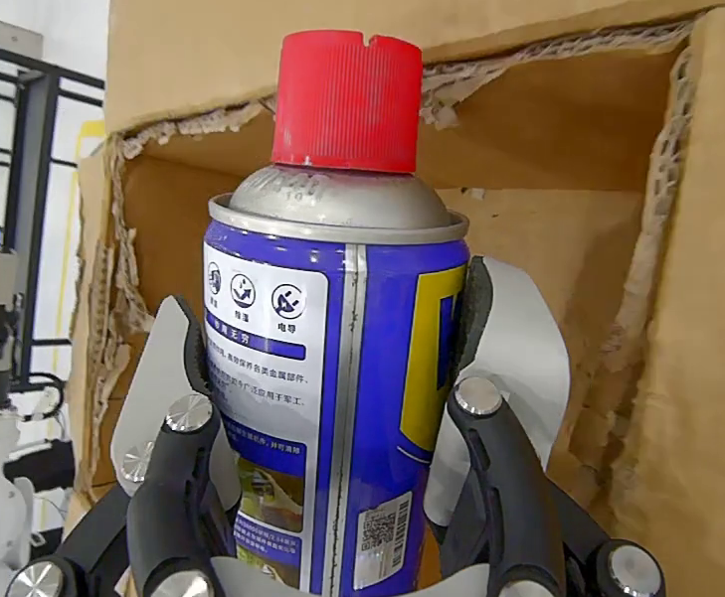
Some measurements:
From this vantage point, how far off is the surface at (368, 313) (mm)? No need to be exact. About 93 mm
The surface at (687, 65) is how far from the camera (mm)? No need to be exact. About 81 mm
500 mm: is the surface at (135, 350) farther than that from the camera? Nope
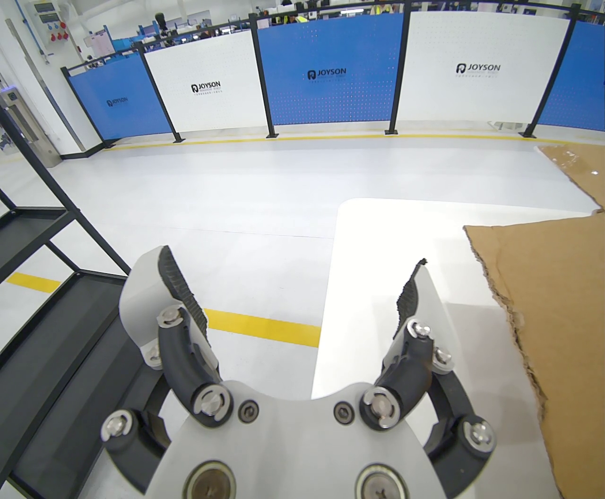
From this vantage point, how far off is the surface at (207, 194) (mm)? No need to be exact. About 1975 mm
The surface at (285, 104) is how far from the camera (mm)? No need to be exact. About 2521 mm
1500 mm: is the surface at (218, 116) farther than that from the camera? Yep
